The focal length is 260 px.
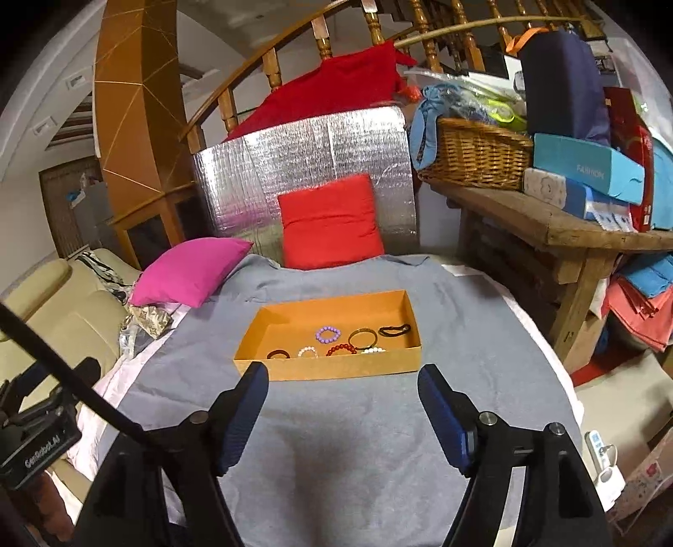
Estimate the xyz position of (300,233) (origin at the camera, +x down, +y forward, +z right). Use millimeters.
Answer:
(-259, 1032, -165)

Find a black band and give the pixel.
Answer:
[393, 330]

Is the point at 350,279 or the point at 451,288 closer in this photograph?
the point at 451,288

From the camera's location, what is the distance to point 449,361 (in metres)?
0.458

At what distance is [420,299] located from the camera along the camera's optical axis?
0.649 m

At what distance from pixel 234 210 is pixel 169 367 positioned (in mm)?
822

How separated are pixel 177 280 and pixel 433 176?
87.3 cm

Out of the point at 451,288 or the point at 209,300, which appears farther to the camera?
the point at 209,300

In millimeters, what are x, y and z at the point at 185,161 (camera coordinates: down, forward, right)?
(-684, 1005, -787)

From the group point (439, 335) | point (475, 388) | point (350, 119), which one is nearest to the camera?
point (475, 388)

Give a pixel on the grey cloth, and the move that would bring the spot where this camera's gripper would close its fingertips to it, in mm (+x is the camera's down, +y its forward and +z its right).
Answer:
[337,455], offset (205, 213, -6)

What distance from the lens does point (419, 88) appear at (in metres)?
0.601

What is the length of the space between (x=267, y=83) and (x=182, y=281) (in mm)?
1033

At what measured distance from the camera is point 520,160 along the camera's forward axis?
54.9 cm

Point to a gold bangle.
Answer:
[361,338]

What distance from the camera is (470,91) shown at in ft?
1.590

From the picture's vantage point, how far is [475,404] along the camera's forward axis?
36.6cm

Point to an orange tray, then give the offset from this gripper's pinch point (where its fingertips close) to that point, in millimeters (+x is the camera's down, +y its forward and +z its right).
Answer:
(337,370), offset (99, 332, -7)

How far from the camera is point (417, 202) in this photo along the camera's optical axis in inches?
43.52

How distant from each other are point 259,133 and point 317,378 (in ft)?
3.359

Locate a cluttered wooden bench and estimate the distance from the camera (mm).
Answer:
[547,219], 368 mm

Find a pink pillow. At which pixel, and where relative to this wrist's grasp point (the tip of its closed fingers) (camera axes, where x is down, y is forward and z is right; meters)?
(190, 269), offset (-0.122, 0.589, -0.477)

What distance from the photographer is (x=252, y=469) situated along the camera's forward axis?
13.06 inches
